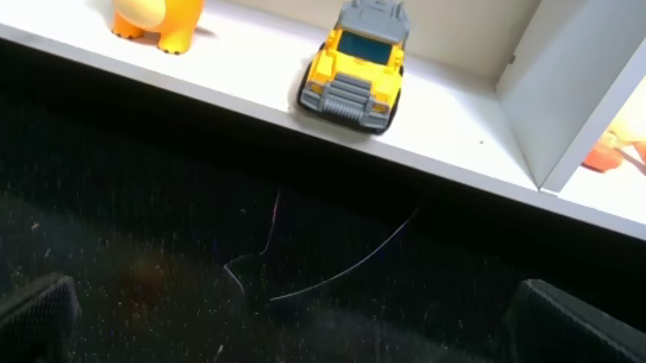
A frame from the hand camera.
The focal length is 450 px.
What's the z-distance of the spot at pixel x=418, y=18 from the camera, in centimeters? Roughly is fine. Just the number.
44
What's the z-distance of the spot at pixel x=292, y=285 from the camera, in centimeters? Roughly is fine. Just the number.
30
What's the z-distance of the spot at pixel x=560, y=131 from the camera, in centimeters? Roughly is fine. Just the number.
31
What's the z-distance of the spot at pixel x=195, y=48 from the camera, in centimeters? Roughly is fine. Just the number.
34
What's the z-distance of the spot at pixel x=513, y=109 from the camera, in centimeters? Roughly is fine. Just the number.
39
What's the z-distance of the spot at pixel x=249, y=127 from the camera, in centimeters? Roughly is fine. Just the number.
45
